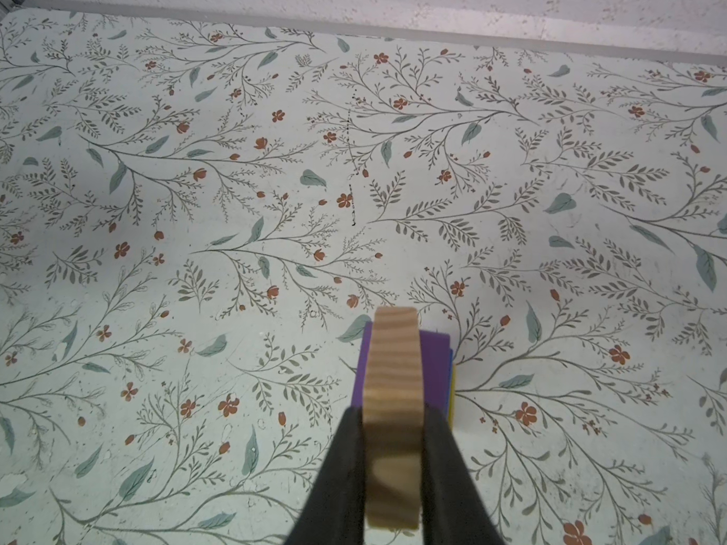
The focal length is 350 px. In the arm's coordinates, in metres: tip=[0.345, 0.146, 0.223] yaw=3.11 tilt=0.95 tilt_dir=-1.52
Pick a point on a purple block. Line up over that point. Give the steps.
Purple block: pixel (437, 356)
Spot straight below the gripper: (390, 427)
Error right in the picture ~ 0.013 m
Error up in the picture ~ 0.019 m
Picture right, in the arm's axes = (cos(yaw), sin(yaw)) = (cos(3.11), sin(3.11)) = (-1.000, 0.032)
Picture up, in the arm's axes = (-sin(yaw), cos(yaw)) = (-0.032, -1.000)
Move = error right * picture right + error up * picture up = 0.013 * (-1.000, 0.032) + 0.019 * (-0.032, -1.000) = (-0.014, -0.019) m
New position = tip + move = (0.345, 0.146) + (-0.014, -0.019) = (0.331, 0.127) m
Distance to move = sqrt((-0.014)**2 + (-0.019)**2) = 0.024 m
Already lined up (within 0.02 m)? 0.024 >= 0.02, so no
